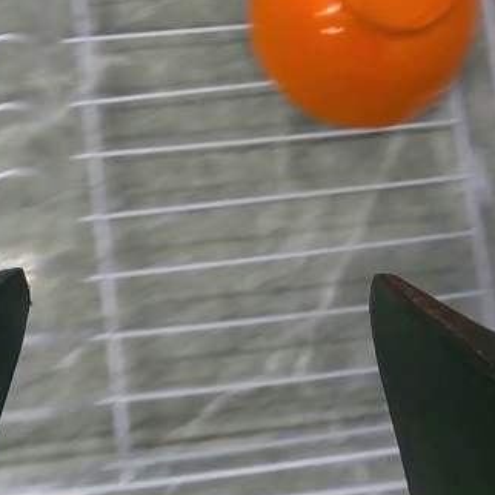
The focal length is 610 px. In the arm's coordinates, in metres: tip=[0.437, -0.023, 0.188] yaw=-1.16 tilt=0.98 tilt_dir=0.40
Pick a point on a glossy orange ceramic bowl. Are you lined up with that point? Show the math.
Glossy orange ceramic bowl: at (363, 3)
Going straight down, the gripper lands at: (203, 281)
Gap right in the picture ~ 0.070 m
Gap up in the picture ~ 0.120 m
Picture right, in the arm's axes = (cos(yaw), sin(yaw)) = (cos(-1.16), sin(-1.16)) = (0.399, -0.917)
Picture up, in the arm's axes = (-sin(yaw), cos(yaw)) = (0.917, 0.399)
Move = gap right * picture right + gap up * picture up = 0.070 * (0.399, -0.917) + 0.120 * (0.917, 0.399) = (0.138, -0.016) m
Target = tip + move = (0.437, -0.023) + (0.138, -0.016) = (0.575, -0.039) m
Length of the move = sqrt(0.138**2 + (-0.016)**2) = 0.139 m
Lined up (within 0.02 m)? 0.139 >= 0.02, so no
